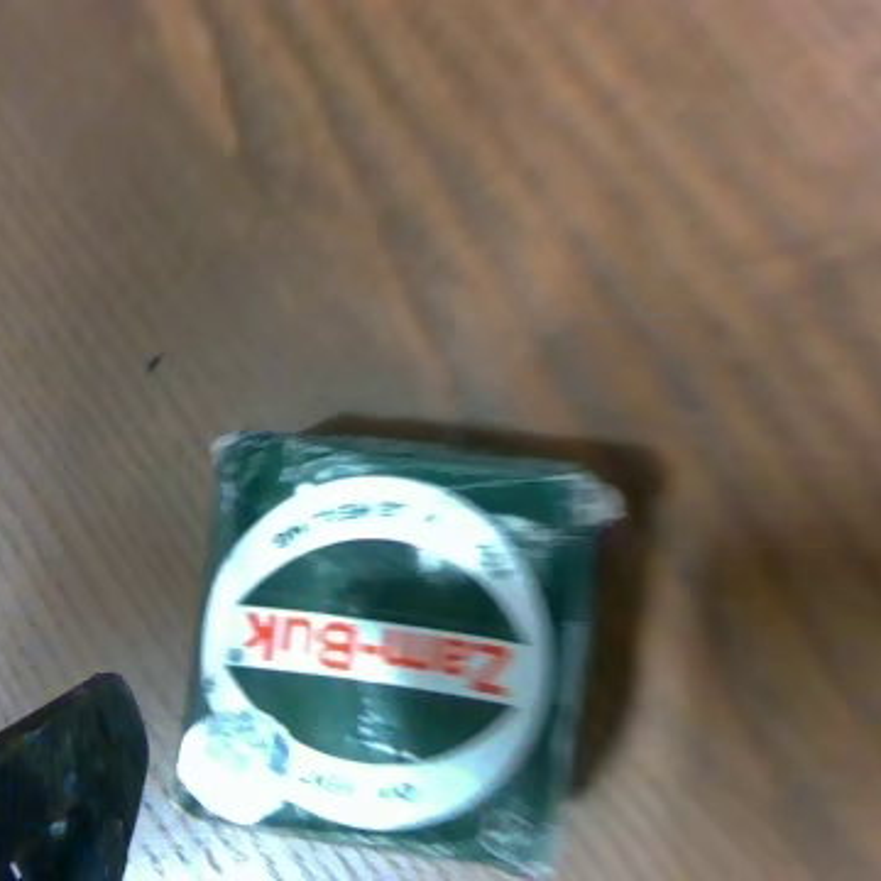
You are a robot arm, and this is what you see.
1. does the gripper's pointing line pass within 1 centimetre of the green packet
Answer yes or no.
no
2. How far back from the lens is the green packet?
12.4 centimetres
